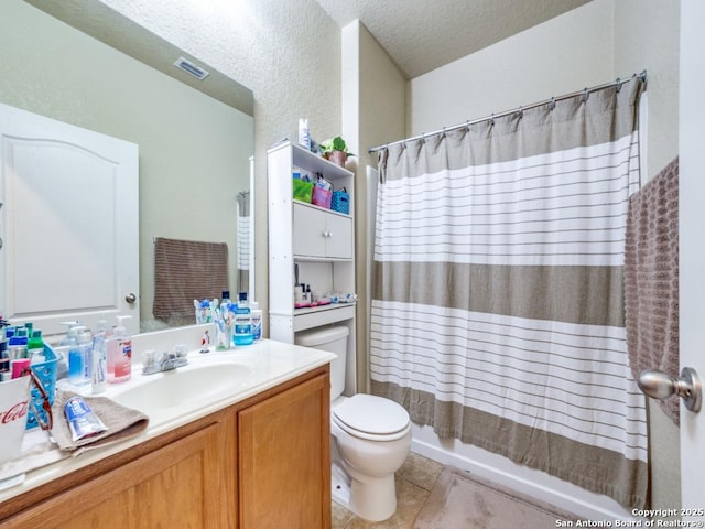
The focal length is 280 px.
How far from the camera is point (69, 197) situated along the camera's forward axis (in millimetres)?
857

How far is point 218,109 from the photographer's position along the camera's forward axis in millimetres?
1248

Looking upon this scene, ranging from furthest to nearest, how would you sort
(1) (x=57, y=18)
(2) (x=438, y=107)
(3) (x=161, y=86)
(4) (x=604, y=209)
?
(2) (x=438, y=107), (4) (x=604, y=209), (3) (x=161, y=86), (1) (x=57, y=18)

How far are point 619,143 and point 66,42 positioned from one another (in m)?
2.11

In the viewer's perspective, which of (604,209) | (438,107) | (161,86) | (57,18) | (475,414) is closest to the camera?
(57,18)

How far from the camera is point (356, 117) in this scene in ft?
6.06

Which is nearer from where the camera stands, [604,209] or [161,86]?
[161,86]

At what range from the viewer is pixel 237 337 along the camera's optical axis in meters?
1.19

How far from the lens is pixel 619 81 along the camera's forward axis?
1.27 metres

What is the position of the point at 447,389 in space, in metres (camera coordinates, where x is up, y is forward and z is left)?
(-0.73, 1.66, -0.56)

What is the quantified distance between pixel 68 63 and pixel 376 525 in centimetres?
207

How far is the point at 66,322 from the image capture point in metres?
0.85

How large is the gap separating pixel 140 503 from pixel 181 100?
4.22 ft

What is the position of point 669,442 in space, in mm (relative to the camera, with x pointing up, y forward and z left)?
(-624, 995, -1112)

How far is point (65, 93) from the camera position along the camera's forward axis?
848 millimetres

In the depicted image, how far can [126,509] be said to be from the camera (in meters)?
0.56

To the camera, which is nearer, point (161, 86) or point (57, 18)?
point (57, 18)

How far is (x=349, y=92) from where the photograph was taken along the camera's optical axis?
1.87 meters

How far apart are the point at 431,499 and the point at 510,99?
244 centimetres

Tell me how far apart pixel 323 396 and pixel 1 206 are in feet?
3.56

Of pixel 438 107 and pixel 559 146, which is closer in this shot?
pixel 559 146

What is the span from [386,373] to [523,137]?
1607 millimetres

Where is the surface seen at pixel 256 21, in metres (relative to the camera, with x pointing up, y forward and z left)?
(1.18, 1.38, 0.47)
